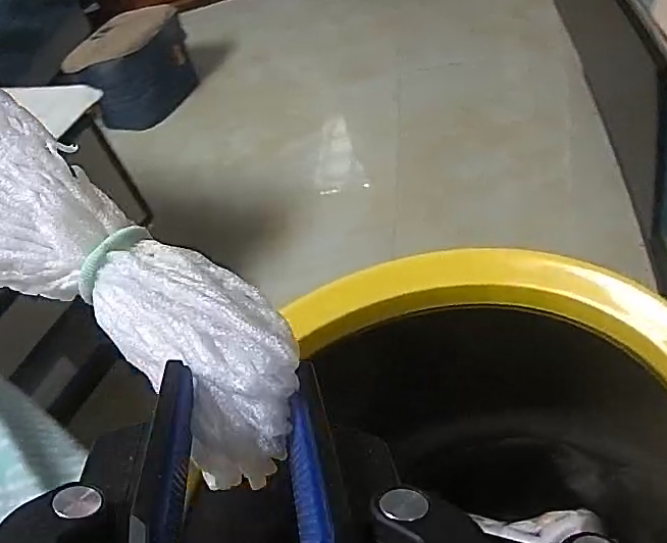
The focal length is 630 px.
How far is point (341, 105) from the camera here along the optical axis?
137.2cm

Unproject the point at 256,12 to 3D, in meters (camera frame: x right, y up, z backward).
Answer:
(-0.234, 0.836, -1.896)

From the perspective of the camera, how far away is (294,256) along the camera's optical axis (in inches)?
42.97

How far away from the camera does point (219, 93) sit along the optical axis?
158.0cm

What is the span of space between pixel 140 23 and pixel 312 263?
2.976ft

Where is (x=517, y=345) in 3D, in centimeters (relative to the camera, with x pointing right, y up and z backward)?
(9.2, -3.7, -30.0)

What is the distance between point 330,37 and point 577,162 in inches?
33.28

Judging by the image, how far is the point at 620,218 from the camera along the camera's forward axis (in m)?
0.93

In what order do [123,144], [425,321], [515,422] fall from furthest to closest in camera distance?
[123,144] → [515,422] → [425,321]

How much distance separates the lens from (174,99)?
5.185 ft

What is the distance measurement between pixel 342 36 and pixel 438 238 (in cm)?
82.3

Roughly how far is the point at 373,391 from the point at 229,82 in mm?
1437

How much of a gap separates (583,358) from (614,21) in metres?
0.55

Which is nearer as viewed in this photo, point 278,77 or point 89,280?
point 89,280

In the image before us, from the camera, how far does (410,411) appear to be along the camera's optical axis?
0.34 meters

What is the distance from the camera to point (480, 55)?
1.35 meters

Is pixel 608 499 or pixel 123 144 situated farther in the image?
pixel 123 144

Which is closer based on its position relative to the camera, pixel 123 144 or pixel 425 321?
pixel 425 321

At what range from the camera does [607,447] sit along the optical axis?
30.5 cm

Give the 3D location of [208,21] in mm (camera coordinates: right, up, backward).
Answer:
(-407, 843, -1967)

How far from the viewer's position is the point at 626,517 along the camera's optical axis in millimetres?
308

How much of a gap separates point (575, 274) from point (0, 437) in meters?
0.26

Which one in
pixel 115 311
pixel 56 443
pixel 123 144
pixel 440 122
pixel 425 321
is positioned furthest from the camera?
pixel 123 144
